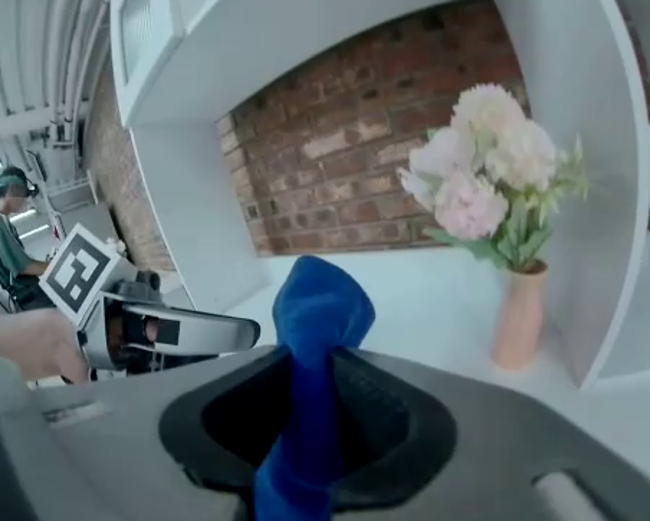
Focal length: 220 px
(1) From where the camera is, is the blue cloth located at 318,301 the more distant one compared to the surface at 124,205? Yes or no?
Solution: No
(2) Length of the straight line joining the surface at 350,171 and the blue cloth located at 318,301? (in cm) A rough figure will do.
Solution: 44
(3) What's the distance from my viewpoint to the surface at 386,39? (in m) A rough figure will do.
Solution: 0.30
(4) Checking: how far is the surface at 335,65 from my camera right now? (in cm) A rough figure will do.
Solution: 37
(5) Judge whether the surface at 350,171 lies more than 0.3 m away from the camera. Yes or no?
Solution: Yes
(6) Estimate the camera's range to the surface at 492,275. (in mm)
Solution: 353
